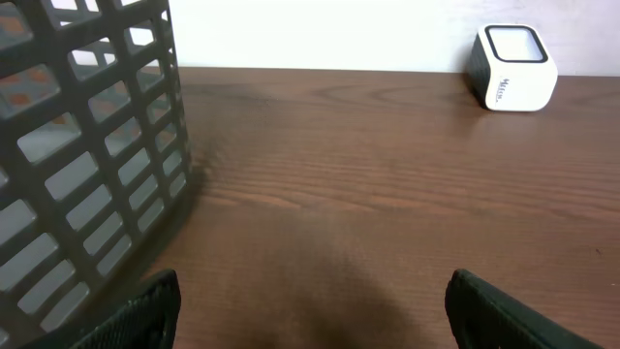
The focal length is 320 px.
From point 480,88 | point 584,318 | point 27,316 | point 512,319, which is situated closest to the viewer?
point 512,319

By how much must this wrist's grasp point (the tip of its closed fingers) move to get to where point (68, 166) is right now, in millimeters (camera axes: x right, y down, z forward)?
(-119, -38, 57)

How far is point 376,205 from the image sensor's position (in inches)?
11.85

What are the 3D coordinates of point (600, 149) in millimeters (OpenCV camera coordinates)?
(346, -30, 374)

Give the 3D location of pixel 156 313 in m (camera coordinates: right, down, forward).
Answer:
(-0.041, 0.036, 0.082)

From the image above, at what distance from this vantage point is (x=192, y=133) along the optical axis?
39.3 centimetres

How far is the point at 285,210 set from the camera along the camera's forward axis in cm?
29.4

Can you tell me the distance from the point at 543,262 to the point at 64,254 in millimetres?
331

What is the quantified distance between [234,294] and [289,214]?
0.284ft

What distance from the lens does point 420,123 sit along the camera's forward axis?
1.362 feet

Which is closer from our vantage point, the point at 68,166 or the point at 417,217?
the point at 68,166

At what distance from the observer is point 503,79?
1.357ft

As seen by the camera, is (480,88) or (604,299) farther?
(480,88)

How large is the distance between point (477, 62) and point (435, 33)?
0.282 feet

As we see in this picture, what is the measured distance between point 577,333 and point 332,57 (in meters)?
0.482

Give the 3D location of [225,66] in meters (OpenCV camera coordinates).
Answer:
(-0.161, -0.199, 0.576)

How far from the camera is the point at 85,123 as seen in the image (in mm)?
152

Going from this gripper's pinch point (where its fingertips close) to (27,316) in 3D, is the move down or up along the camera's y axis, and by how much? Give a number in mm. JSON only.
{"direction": "down", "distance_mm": 34}

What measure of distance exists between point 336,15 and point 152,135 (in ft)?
1.334

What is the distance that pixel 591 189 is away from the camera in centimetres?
32.0

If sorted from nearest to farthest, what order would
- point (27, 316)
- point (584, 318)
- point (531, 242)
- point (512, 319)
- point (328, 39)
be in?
1. point (512, 319)
2. point (27, 316)
3. point (584, 318)
4. point (531, 242)
5. point (328, 39)

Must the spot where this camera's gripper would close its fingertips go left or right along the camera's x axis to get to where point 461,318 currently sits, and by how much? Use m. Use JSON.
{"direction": "right", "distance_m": 0.042}

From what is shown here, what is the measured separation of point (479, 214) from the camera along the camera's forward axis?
0.960 feet

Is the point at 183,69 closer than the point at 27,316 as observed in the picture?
No

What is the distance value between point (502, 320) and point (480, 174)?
0.305 meters

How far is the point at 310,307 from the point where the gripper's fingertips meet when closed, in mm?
141

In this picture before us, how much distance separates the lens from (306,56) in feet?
1.809
